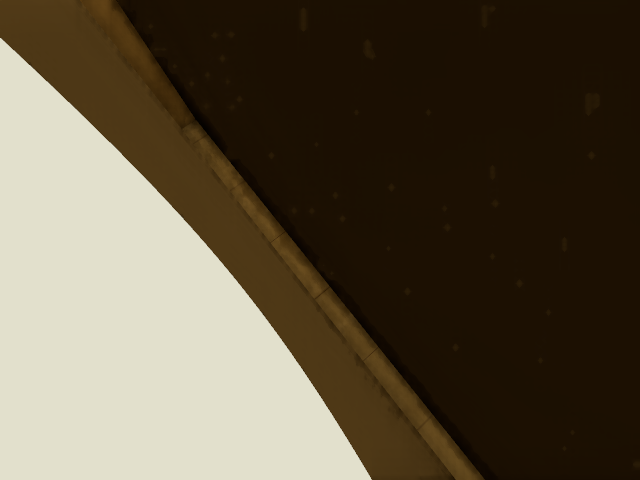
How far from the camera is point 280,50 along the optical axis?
0.501 ft

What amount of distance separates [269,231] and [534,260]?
101.5 centimetres

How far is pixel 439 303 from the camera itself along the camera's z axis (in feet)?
0.66

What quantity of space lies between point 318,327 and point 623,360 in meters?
0.12

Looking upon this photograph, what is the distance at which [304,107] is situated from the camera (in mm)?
175

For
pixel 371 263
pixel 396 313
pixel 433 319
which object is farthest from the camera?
pixel 396 313

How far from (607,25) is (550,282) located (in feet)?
0.28

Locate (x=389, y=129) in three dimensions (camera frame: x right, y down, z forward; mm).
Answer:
(33, -52, 118)

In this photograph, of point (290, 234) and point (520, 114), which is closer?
point (520, 114)

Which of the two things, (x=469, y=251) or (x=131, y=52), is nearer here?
(x=469, y=251)

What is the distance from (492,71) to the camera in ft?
0.23

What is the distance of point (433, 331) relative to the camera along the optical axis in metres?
0.26

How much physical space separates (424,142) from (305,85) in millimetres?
91

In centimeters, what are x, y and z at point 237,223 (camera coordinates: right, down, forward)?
(-2.1, -0.4, 6.4)

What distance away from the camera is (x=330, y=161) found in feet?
0.65

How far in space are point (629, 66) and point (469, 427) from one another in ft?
1.96

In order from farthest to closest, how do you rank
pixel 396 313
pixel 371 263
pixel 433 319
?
1. pixel 396 313
2. pixel 371 263
3. pixel 433 319

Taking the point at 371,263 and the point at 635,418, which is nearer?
the point at 635,418

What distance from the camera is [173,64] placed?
0.59 metres

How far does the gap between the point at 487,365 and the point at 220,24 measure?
1.163 feet

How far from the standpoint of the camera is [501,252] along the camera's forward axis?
4.31 inches

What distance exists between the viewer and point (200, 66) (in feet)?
1.19

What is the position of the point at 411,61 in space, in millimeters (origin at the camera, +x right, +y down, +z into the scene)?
(32, -62, 86)
